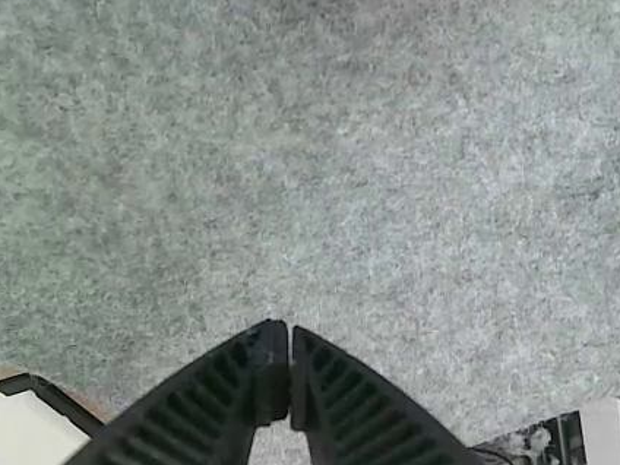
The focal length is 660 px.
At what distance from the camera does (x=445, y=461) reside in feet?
0.306

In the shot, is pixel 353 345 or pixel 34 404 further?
pixel 353 345

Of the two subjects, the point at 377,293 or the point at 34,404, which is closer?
the point at 34,404

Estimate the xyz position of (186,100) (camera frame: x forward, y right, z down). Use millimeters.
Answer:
(239, -44, -48)

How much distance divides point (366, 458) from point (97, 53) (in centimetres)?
18.3

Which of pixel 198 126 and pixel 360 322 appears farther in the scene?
pixel 360 322

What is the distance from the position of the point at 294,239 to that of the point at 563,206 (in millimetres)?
119

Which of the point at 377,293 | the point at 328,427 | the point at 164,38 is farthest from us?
the point at 377,293

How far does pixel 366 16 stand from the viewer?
9.74 inches

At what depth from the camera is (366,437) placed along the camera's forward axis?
0.100 metres

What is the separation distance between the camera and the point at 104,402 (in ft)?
0.829

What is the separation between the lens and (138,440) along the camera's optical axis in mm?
95

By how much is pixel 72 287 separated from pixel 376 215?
11.8 centimetres

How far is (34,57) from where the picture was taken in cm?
22.6

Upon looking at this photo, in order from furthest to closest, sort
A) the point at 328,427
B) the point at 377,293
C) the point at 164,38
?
the point at 377,293 → the point at 164,38 → the point at 328,427

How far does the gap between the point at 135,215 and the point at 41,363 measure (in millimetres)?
64

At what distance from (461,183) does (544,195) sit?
3.9 centimetres

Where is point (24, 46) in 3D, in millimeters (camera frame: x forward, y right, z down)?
(225, -95, -62)

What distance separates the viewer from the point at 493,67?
10.33 inches

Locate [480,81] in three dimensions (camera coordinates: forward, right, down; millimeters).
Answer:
(262, 68, -61)

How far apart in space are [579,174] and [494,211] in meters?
0.042

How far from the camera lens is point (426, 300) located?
0.276 m

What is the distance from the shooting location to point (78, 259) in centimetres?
24.2
